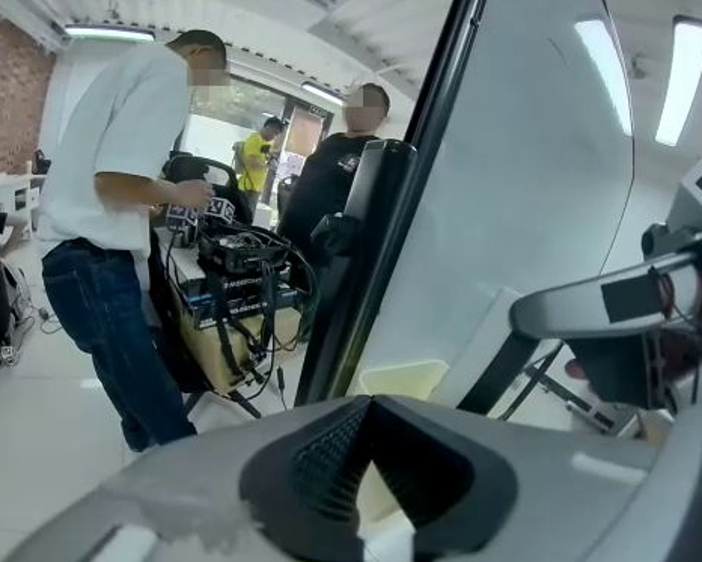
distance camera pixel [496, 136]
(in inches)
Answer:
5.5
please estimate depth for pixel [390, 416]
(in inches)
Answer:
3.4
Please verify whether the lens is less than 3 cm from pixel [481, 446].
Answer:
no
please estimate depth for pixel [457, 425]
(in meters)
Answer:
0.067
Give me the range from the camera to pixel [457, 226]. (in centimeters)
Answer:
17.0
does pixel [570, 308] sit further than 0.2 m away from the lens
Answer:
no
